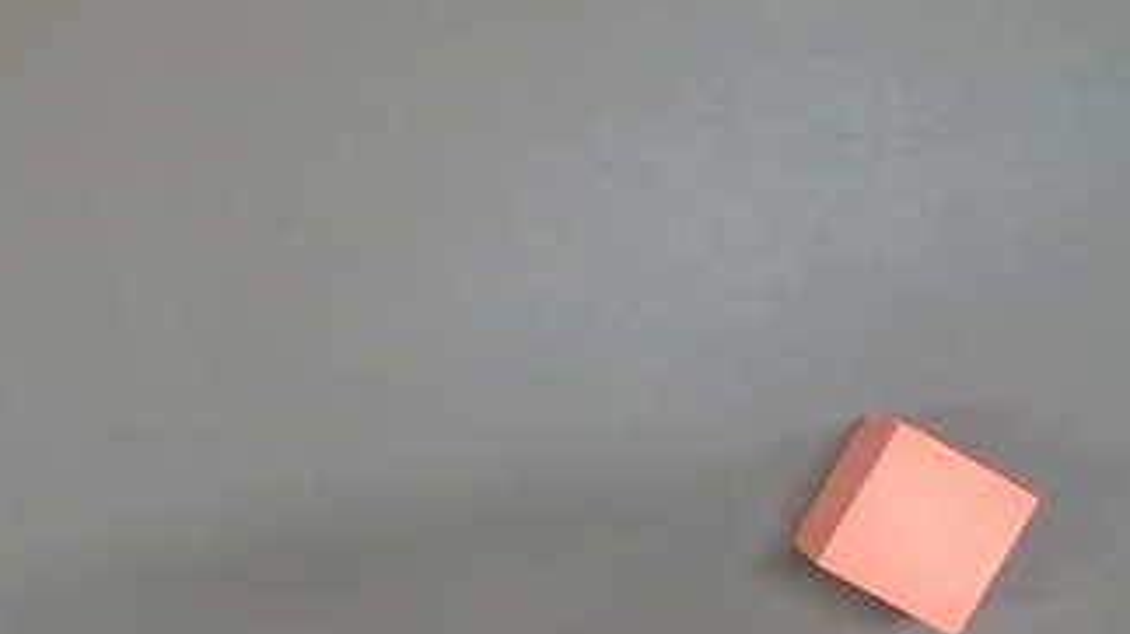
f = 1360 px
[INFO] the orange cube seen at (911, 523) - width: 7.1 cm.
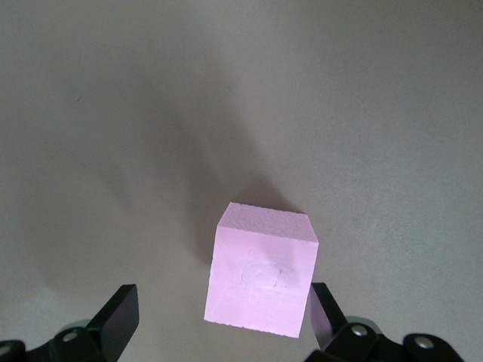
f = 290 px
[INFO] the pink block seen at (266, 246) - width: 5.7 cm.
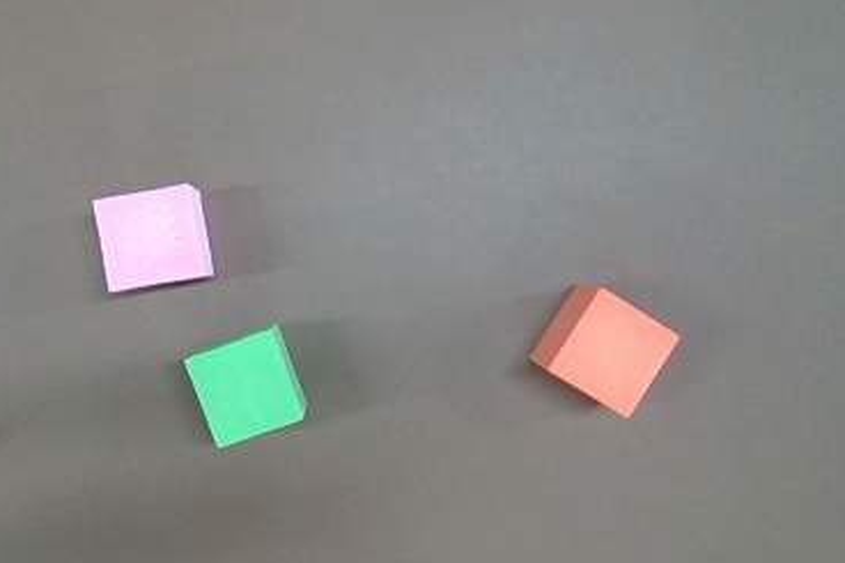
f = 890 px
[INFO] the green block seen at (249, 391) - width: 6.5 cm.
